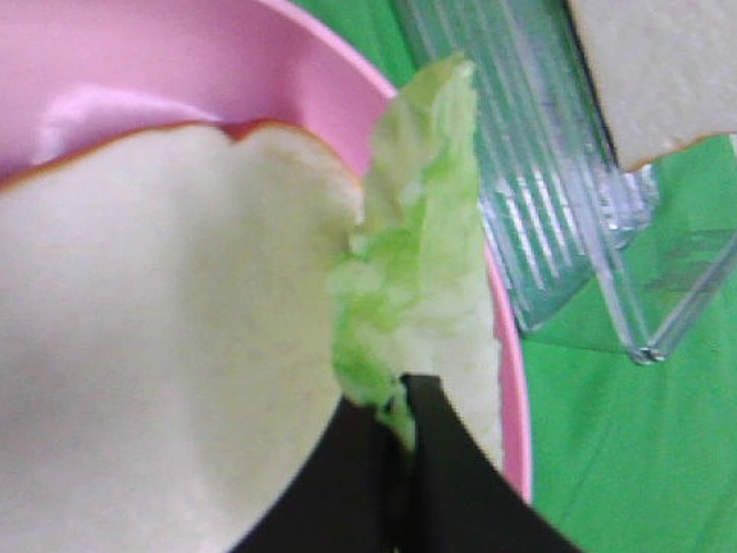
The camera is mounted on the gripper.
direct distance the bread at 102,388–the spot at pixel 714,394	12.6 inches.
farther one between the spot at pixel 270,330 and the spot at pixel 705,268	The spot at pixel 705,268.
